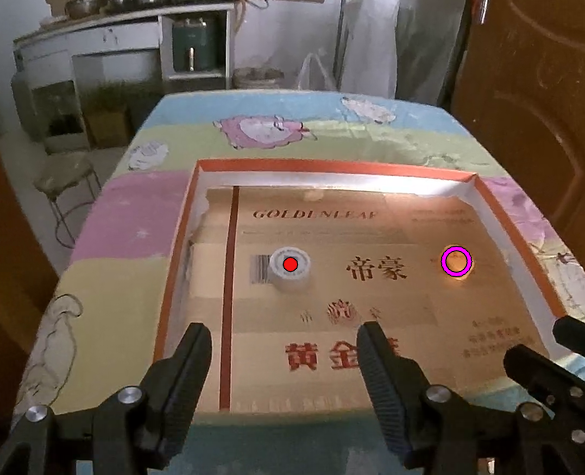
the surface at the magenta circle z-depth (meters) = 0.248
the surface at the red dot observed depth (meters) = 0.231
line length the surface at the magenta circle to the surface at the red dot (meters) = 0.136
